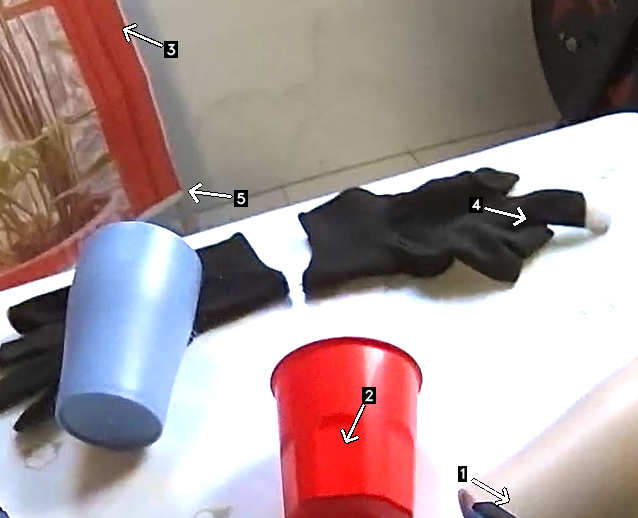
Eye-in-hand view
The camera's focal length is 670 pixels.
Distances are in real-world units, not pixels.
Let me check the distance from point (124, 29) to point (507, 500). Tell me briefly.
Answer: The distance of point (124, 29) from point (507, 500) is about 964 millimetres.
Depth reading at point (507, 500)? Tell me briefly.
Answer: The depth of point (507, 500) is 203 millimetres.
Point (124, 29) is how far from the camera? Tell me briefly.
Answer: In camera coordinates, point (124, 29) has a depth of 987 millimetres.
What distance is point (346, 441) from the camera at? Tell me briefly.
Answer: The camera's distance to point (346, 441) comes out to 241 millimetres.
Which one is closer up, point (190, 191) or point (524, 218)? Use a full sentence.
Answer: Measured from the camera, the closer of point (190, 191) and point (524, 218) is point (524, 218).
